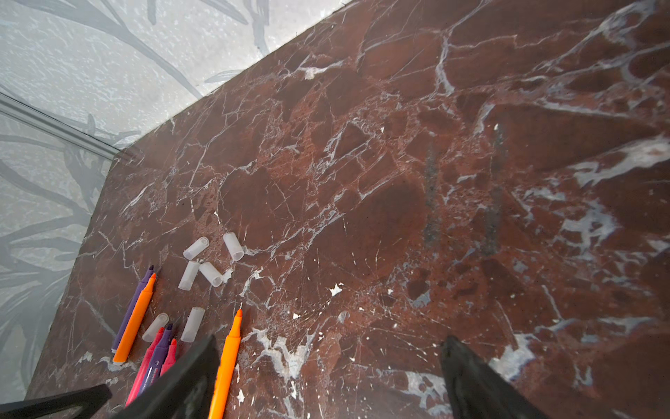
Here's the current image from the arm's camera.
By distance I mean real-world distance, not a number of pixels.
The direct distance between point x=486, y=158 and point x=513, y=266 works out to eight centimetres.
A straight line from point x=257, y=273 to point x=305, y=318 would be eight centimetres long.
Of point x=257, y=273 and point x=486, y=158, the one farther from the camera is point x=257, y=273.
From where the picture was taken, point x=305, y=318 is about twenty-three centimetres away.
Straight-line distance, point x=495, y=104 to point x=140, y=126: seventy-nine centimetres.
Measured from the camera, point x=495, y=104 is twenty-one centimetres away.
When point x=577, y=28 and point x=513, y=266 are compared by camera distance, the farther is point x=577, y=28.
